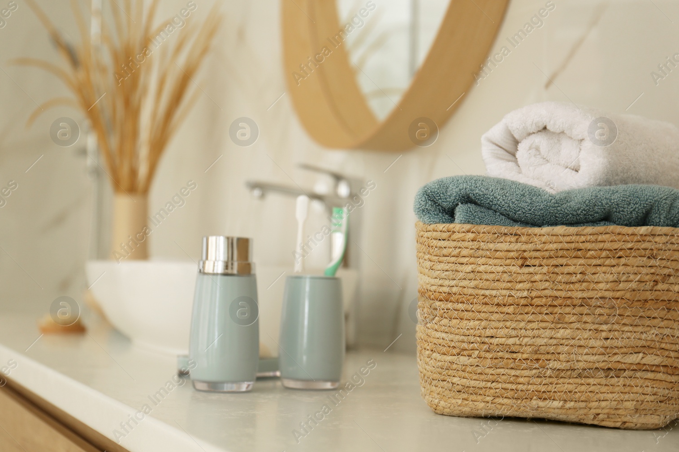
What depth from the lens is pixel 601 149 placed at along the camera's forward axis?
1.64 feet

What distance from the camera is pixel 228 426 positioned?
1.60ft

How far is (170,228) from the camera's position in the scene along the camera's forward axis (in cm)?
180

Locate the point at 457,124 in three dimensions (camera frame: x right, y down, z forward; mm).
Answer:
(173, -149, 892)

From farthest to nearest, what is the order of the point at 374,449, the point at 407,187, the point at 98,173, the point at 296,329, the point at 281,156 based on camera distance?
the point at 98,173
the point at 281,156
the point at 407,187
the point at 296,329
the point at 374,449

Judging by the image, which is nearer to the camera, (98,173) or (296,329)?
(296,329)

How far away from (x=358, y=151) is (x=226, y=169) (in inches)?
21.7

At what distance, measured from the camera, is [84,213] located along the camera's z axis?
2.04 meters

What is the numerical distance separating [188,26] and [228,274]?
1237 mm

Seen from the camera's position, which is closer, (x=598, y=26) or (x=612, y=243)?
(x=612, y=243)

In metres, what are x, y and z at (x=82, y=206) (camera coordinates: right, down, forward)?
(-0.86, -0.07, 2.02)

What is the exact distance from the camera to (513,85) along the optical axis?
80 centimetres

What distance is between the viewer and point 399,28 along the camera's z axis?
1.03 m

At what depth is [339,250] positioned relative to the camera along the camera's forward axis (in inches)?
30.1

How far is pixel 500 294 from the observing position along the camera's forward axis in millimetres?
492

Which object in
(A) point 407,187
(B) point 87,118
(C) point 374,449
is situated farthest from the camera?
(B) point 87,118

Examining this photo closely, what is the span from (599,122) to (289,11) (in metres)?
0.86

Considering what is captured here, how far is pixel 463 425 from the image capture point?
51 cm

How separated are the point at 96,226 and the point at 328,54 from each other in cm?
117

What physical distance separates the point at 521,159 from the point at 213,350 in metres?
0.36

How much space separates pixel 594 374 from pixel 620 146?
186mm

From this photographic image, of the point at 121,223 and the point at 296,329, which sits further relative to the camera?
the point at 121,223

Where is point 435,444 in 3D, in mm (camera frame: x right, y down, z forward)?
(72, 163, 454)
